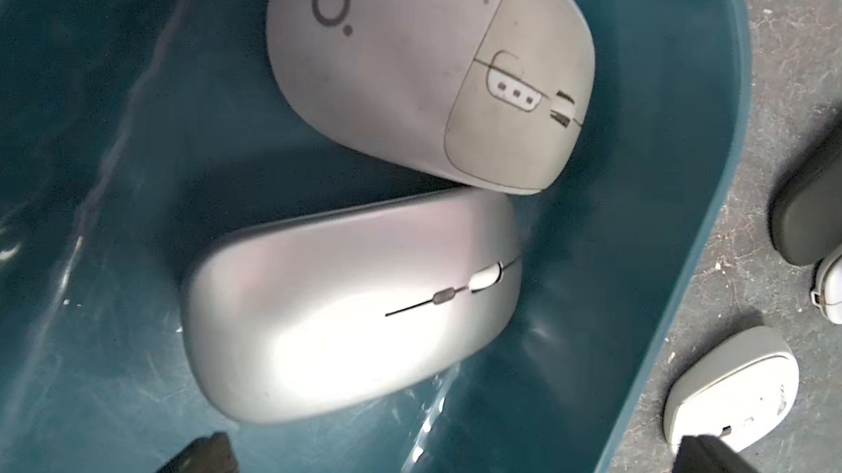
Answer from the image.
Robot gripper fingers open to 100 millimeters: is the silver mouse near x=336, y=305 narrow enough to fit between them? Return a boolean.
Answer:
True
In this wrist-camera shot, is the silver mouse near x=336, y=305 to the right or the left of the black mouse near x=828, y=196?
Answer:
Left
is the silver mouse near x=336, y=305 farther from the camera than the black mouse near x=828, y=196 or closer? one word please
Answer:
Closer
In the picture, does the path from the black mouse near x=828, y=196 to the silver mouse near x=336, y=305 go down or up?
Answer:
Down
